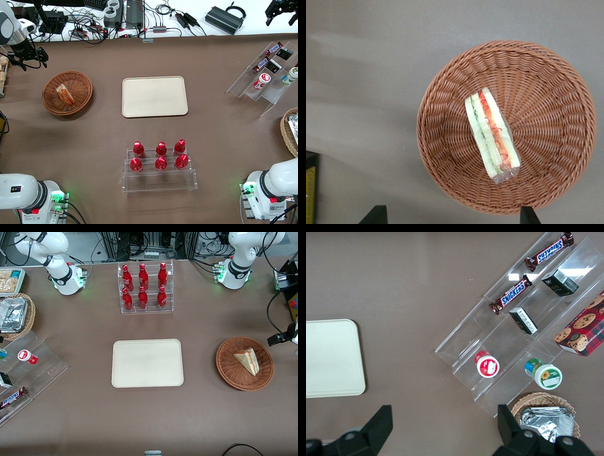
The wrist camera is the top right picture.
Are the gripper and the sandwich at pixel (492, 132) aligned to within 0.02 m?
No.
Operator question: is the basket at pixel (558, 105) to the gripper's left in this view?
No.
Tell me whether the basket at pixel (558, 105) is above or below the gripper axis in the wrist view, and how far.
To line the gripper up with the basket at pixel (558, 105) in its own frame, it must move 0.067 m up.
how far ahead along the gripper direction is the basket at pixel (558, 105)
Ignoring sideways offset, the basket at pixel (558, 105) is ahead of the fingertips along the approach axis by 0.248 m.
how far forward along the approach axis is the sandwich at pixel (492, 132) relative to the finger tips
The remaining forward travel before the fingers are even with the sandwich at pixel (492, 132) is 0.179 m.
